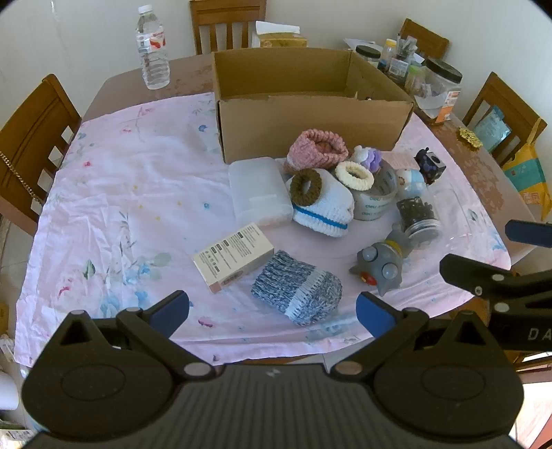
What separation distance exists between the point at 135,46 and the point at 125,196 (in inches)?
50.26

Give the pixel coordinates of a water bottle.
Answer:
(152, 48)

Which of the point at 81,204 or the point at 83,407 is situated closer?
the point at 83,407

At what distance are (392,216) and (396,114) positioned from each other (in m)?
0.138

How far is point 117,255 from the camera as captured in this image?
27.2 cm

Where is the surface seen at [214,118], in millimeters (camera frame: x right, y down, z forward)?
(-94, -202, 413)

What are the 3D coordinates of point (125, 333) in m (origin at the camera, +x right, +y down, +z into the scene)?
(-0.051, 0.035, 0.077)

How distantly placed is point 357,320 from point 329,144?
196mm

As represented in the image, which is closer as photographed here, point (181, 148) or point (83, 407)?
point (83, 407)

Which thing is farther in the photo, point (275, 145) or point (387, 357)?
point (275, 145)

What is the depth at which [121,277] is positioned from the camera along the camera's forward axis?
0.258m

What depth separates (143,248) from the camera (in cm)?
27.9

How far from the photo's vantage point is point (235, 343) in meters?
0.233

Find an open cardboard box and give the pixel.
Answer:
(311,128)

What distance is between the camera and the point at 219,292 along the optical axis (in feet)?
0.857

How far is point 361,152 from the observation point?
10.84 inches

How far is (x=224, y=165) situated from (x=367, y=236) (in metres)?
0.215

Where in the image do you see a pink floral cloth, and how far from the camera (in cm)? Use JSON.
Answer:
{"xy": [121, 207], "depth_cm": 30.6}

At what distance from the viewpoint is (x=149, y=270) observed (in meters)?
0.266

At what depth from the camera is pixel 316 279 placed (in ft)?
0.730
